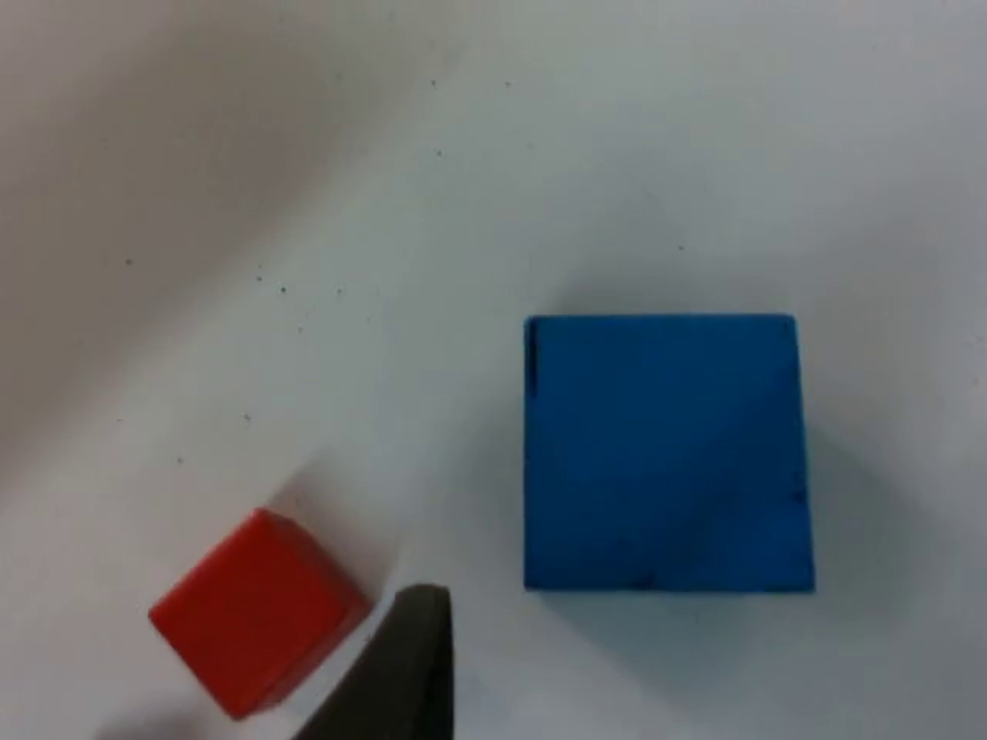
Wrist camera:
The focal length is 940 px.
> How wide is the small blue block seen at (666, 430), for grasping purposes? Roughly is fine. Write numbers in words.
Five centimetres
